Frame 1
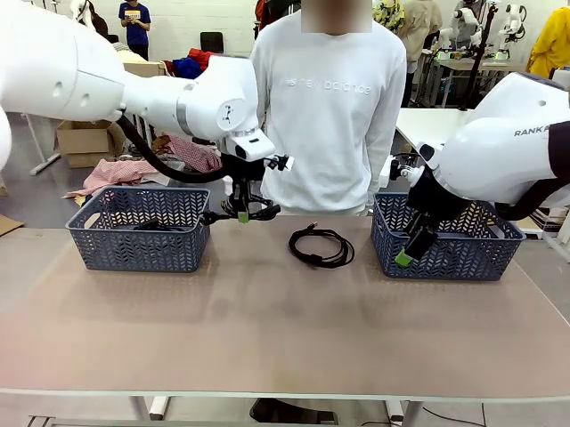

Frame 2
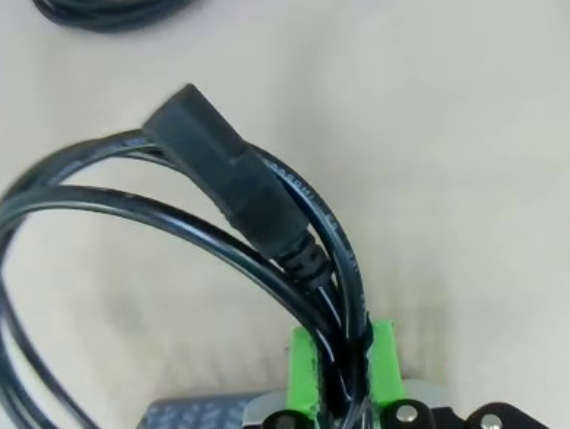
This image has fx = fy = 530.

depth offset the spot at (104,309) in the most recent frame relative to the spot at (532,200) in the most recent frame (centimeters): 5.7
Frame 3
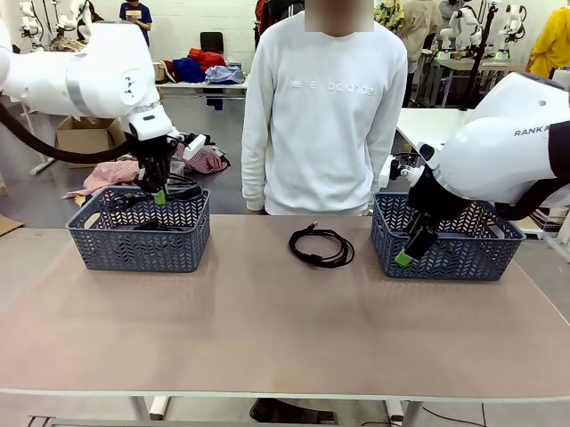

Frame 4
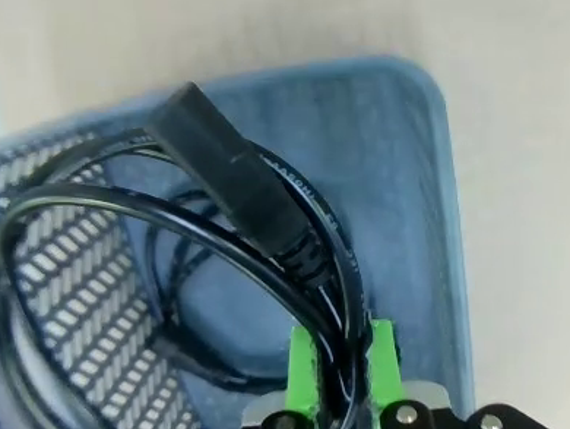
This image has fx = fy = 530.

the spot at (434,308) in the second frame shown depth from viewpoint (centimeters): 30.2
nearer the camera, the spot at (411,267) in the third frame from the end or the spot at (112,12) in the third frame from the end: spot at (112,12) in the third frame from the end
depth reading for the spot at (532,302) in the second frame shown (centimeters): 29.3
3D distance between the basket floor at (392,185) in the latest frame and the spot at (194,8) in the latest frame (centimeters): 16.3
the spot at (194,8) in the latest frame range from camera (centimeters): 30.5
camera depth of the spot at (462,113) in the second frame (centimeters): 25.8
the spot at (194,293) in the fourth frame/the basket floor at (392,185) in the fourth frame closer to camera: basket floor at (392,185) in the fourth frame
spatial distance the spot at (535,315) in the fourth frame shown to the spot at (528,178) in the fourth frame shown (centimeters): 10.3
